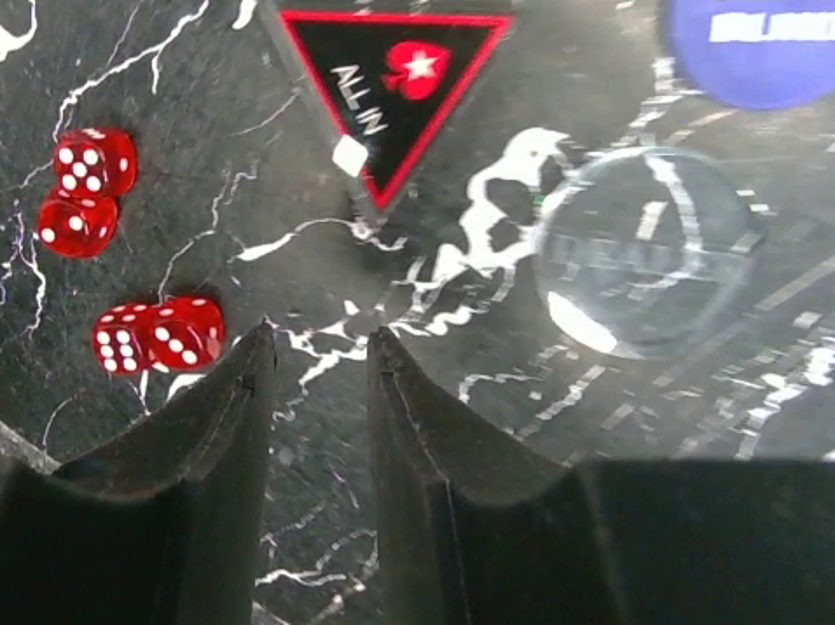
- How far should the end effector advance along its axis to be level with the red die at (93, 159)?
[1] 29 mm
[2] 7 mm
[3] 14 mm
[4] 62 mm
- [4]
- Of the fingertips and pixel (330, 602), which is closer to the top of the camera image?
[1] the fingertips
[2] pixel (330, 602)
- [1]
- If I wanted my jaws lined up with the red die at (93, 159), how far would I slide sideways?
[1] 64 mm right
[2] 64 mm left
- [2]
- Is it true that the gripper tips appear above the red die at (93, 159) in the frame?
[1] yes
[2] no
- [2]
